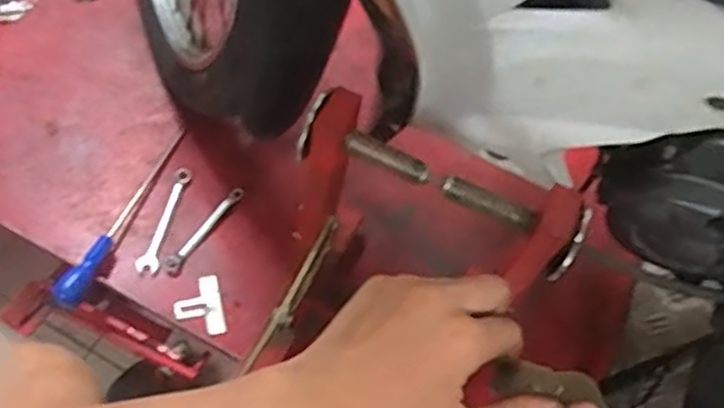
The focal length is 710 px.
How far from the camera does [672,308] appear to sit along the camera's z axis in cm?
88.5

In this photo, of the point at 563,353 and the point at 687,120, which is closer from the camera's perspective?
the point at 687,120

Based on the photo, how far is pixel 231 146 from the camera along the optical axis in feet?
2.93

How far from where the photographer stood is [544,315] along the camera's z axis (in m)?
0.84

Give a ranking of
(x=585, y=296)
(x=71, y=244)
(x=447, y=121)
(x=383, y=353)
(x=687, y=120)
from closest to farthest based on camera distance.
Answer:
(x=383, y=353), (x=687, y=120), (x=447, y=121), (x=71, y=244), (x=585, y=296)

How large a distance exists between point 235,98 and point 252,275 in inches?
9.07

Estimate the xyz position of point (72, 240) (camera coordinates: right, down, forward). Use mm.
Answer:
(-332, 42, 785)

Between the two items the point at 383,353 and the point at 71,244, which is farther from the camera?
the point at 71,244

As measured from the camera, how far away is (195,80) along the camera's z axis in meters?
0.80

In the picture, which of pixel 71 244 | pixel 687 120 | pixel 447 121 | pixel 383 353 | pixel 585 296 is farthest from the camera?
pixel 585 296

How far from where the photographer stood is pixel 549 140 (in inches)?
24.66

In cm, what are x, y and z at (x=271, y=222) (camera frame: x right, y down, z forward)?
(-10.9, 2.2, 84.2)

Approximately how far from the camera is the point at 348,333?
0.36 metres

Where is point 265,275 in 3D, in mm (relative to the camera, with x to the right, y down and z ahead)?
(-114, 83, 827)

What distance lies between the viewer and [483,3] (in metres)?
0.55

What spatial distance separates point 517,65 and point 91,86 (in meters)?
0.58

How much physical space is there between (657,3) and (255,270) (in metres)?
0.50

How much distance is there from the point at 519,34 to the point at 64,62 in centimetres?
62.1

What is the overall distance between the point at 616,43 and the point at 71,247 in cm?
58.9

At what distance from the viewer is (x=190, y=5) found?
0.88m

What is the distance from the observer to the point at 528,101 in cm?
60.2

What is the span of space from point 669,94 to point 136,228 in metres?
0.57

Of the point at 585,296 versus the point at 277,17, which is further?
the point at 585,296
